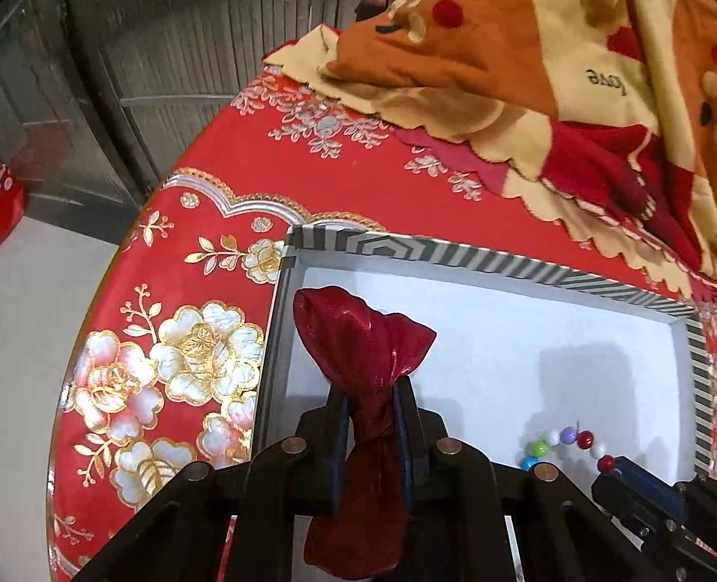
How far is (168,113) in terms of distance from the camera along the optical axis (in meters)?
0.62

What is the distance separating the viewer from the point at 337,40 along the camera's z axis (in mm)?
242

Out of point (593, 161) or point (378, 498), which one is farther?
point (593, 161)

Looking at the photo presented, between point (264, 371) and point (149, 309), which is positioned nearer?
point (264, 371)

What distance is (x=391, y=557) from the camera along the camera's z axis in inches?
2.93

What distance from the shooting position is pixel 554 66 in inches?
8.08

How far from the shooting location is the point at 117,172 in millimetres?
770

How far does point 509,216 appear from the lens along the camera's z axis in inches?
8.06

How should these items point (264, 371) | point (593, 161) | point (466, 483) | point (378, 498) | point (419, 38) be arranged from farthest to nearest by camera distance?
point (419, 38) > point (593, 161) > point (264, 371) > point (378, 498) > point (466, 483)

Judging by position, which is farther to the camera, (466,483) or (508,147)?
(508,147)

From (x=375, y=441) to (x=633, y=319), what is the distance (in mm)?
225

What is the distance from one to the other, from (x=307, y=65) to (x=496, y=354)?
0.29 m

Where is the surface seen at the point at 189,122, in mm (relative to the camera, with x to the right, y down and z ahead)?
(-434, -436, 650)

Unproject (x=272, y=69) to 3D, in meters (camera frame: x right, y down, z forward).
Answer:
(-0.082, -0.208, 0.237)

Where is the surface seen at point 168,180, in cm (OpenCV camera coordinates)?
(-12.3, -7.3, 17.2)

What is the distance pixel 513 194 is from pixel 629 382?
0.17m

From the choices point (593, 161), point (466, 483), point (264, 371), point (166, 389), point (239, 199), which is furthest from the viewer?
point (593, 161)

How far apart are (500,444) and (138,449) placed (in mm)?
191

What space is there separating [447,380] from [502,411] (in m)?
0.04

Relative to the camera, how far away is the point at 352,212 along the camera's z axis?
0.630 feet

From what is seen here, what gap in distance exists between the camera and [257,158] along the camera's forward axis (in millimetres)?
201

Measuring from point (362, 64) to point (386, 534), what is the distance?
313 millimetres

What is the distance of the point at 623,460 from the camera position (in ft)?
0.32
